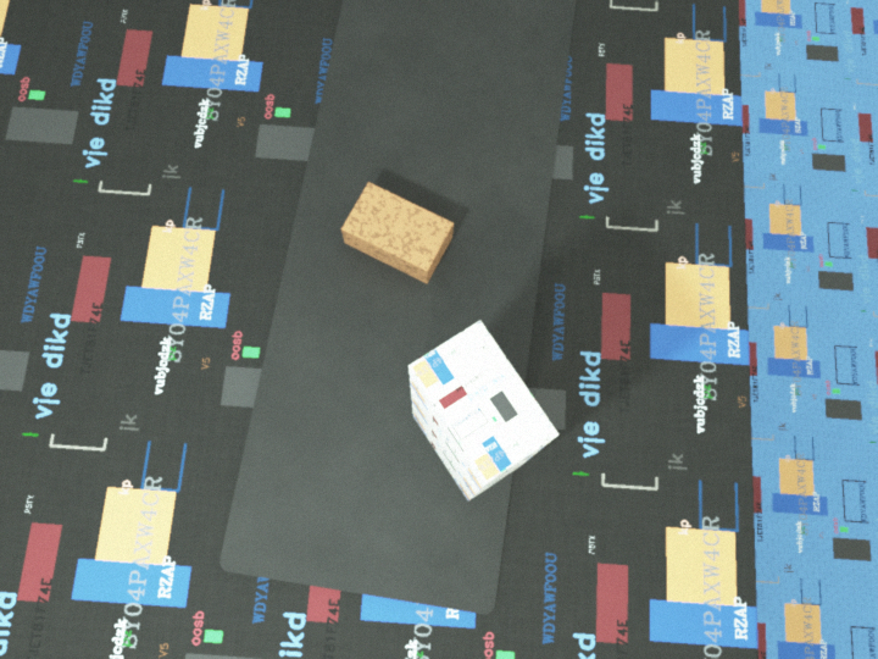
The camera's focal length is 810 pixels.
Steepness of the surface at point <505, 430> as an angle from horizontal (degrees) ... 0
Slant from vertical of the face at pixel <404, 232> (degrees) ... 90
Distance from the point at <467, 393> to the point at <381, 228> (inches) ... 9.4
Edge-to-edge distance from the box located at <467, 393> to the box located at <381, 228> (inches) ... 3.6
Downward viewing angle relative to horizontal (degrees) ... 75
